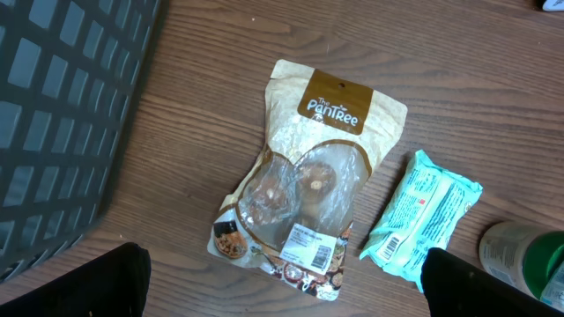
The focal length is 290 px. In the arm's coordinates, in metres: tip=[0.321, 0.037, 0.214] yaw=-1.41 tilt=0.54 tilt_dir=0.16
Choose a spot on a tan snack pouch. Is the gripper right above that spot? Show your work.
Tan snack pouch: pixel (283, 224)
Going straight down, the gripper lands at: (282, 209)
Error right in the picture ≈ 0.001 m
Error up in the picture ≈ -0.015 m
Picture right, in the arm's axes = (cos(yaw), sin(yaw)) = (cos(-1.41), sin(-1.41)) = (0.160, -0.987)
Picture up, in the arm's axes = (-sin(yaw), cos(yaw)) = (0.987, 0.160)
Move = error right × picture right + error up × picture up = 0.001 × (0.160, -0.987) + (-0.015) × (0.987, 0.160) = (-0.015, -0.003) m
New position = tip + move = (0.321, 0.037) + (-0.015, -0.003) = (0.306, 0.034) m
Distance to move = √((-0.015)² + (-0.003)²) = 0.015 m
Lined up (within 0.02 m)? 0.015 < 0.02, so yes
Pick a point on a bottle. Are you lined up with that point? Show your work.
Bottle: pixel (522, 247)
Going straight down, the gripper lands at: (282, 209)
Error right in the picture ≈ 0.217 m
Error up in the picture ≈ -0.031 m
Picture right, in the arm's axes = (cos(yaw), sin(yaw)) = (cos(-1.41), sin(-1.41)) = (0.160, -0.987)
Picture up, in the arm's axes = (-sin(yaw), cos(yaw)) = (0.987, 0.160)
Move = error right × picture right + error up × picture up = 0.217 × (0.160, -0.987) + (-0.031) × (0.987, 0.160) = (0.004, -0.219) m
New position = tip + move = (0.321, 0.037) + (0.004, -0.219) = (0.325, -0.182) m
Distance to move = √(0.004² + (-0.219)²) = 0.219 m
Lined up (within 0.02 m)? 0.219 ≥ 0.02, so no
